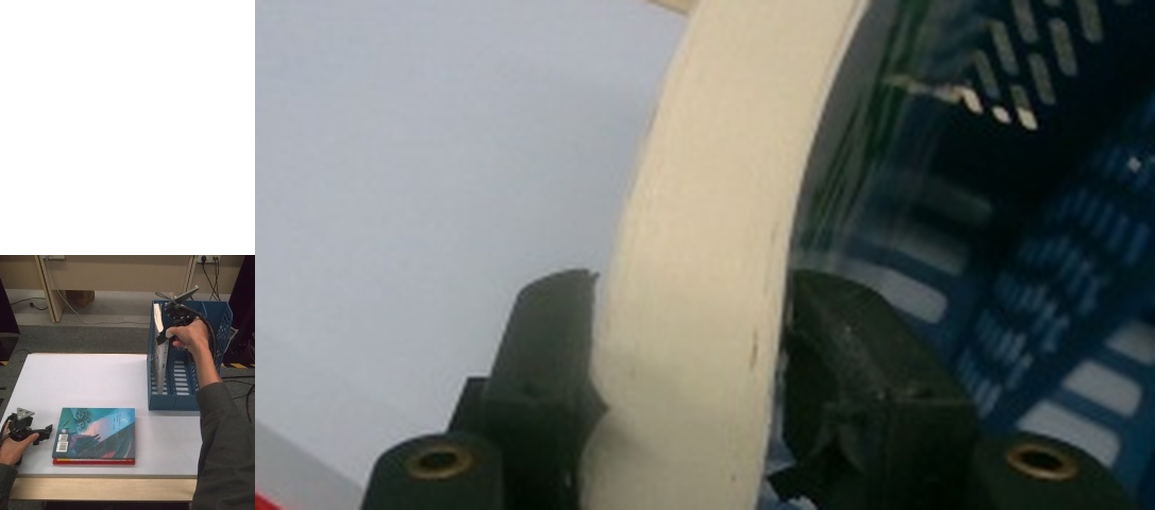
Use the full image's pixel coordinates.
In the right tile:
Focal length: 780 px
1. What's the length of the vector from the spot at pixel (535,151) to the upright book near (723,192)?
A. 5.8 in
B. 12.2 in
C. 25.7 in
B
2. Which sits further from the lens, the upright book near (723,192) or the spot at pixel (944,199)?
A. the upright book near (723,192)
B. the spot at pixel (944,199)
B
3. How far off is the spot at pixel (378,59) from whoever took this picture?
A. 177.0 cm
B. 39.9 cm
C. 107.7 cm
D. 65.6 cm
B
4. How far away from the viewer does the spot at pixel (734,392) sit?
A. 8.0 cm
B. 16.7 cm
A
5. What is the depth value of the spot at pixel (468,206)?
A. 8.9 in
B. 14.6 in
B
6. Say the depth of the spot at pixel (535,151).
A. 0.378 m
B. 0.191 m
A
